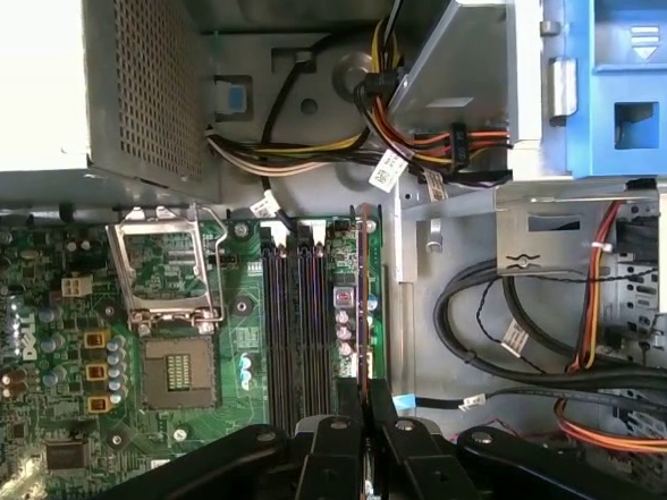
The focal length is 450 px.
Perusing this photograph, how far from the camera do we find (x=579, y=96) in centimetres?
10.6

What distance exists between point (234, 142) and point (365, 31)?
0.100m

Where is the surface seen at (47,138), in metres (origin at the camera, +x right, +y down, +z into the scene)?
(-0.070, -0.027, 0.109)

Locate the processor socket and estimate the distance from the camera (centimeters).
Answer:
(179,367), 25.3 centimeters

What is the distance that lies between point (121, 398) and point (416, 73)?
8.98 inches

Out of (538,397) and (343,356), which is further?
(538,397)

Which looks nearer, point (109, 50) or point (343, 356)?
point (109, 50)

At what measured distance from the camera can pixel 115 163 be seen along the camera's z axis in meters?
0.124

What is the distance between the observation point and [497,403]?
274 millimetres

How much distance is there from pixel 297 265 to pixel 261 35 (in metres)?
0.135

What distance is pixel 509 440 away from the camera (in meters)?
0.105

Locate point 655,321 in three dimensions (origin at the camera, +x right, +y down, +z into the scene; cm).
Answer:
(17.6, 3.9, 24.3)

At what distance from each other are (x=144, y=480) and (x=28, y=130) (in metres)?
0.086

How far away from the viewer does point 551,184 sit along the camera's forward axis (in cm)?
11.7

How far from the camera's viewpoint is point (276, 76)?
0.260m

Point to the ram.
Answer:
(362,304)

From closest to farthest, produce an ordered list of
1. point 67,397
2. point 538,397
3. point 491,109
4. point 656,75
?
point 656,75 < point 491,109 < point 67,397 < point 538,397

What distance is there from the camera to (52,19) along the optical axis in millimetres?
108

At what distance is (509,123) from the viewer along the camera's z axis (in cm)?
11.1
